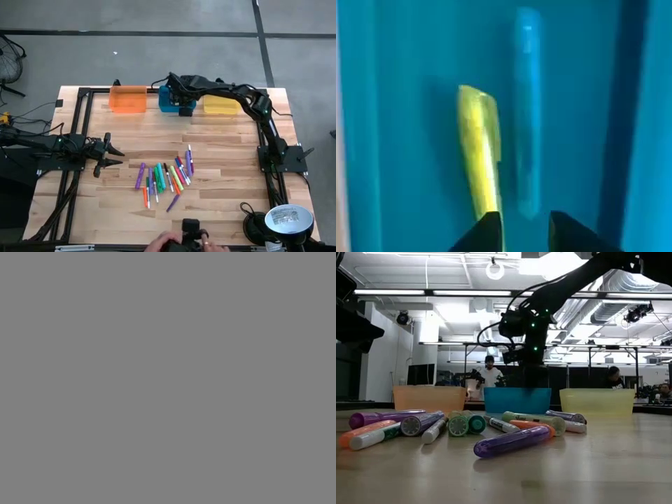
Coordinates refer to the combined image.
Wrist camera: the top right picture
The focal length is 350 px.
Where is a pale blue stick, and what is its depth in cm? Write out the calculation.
Pixel: (526, 113)
Opposite edges: (527, 8), (527, 218)
Size in the image = 218 - 8 = 210 px
True size ≈ 9.6 cm
Depth = focal length × true size / size in the image = 350 × 9.6 / 210 = 16.0 cm
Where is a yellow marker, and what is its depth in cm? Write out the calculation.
Pixel: (480, 149)
Opposite edges: (464, 152), (500, 149)
Size in the image = √((500 - 464)² + (152 - 149)²) = 36 px
True size ≈ 1.6 cm
Depth = focal length × true size / size in the image = 350 × 1.6 / 36 = 15.6 cm
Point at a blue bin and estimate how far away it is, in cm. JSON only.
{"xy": [414, 101], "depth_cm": 14.1}
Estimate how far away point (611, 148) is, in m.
0.181
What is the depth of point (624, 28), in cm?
16.8
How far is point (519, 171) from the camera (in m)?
0.165
